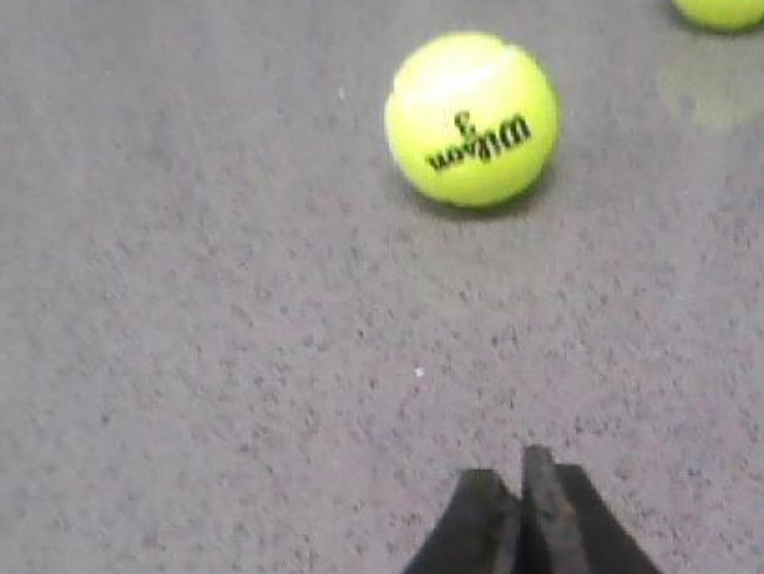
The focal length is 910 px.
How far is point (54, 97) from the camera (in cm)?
46.2
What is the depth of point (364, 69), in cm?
47.7
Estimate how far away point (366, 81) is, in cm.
46.6
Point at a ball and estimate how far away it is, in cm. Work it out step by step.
Position in the image: (472, 105)
Edges: (470, 32), (470, 205)
Apparent span = 205 - 32 = 173 px
True span: about 6.5 cm
Depth = focal length * true span / apparent span = 910 * 6.5 / 173 = 34.2 cm
